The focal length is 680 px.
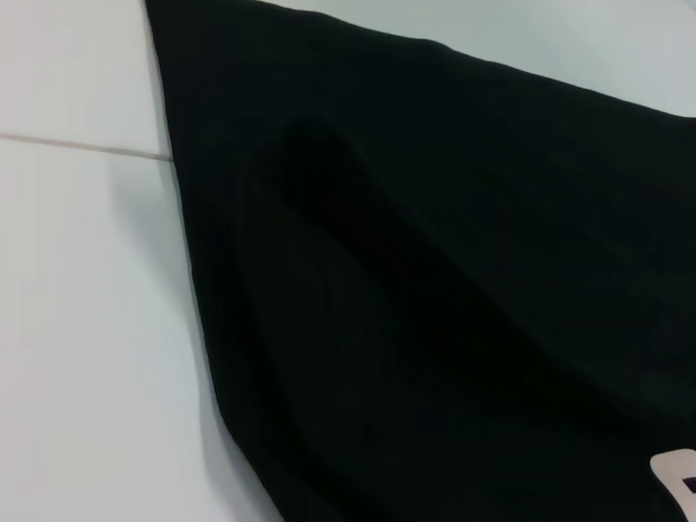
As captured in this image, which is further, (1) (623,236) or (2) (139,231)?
(1) (623,236)

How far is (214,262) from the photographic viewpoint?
0.914ft

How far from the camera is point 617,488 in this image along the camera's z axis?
0.28m

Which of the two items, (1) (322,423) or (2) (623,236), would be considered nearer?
(1) (322,423)

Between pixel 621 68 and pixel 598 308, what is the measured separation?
407 millimetres

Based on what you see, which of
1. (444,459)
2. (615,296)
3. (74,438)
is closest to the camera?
(74,438)

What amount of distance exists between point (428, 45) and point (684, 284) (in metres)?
0.24

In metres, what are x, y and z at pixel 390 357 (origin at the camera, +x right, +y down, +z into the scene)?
(0.018, 0.040, 0.283)

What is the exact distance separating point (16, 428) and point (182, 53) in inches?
9.24

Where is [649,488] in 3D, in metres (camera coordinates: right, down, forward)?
(0.125, 0.095, 0.290)

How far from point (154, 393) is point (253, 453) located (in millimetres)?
39

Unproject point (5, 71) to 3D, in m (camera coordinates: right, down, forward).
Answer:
(-0.156, -0.086, 0.312)

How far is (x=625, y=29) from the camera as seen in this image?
2.602ft

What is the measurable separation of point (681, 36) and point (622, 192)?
0.52 metres

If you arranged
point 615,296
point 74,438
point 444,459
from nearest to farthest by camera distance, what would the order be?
point 74,438 < point 444,459 < point 615,296

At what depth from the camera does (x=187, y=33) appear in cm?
38.7

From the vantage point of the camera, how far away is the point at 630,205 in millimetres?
471

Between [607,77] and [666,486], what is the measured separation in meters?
0.46

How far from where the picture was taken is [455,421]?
10.86 inches

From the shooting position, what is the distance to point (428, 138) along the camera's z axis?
42.4cm

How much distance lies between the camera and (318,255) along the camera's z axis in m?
0.30

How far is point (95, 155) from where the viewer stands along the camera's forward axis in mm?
296

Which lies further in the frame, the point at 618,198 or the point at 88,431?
the point at 618,198
